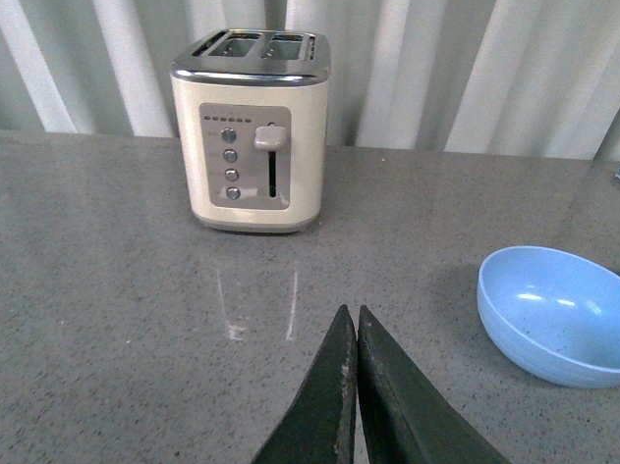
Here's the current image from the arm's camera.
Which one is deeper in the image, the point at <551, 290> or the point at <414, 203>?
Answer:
The point at <414, 203>
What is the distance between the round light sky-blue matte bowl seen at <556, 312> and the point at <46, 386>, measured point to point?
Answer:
41.8 cm
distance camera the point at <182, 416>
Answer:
26.8 cm
